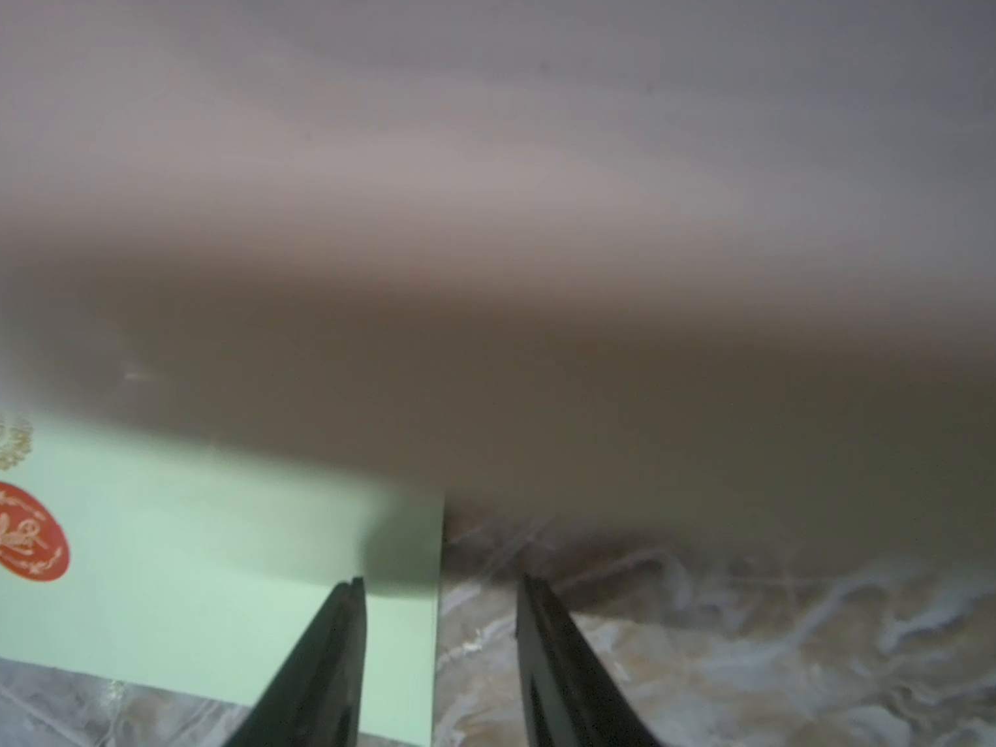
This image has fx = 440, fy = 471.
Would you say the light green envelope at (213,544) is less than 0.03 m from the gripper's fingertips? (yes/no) no
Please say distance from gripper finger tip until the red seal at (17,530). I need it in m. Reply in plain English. About 0.116 m.
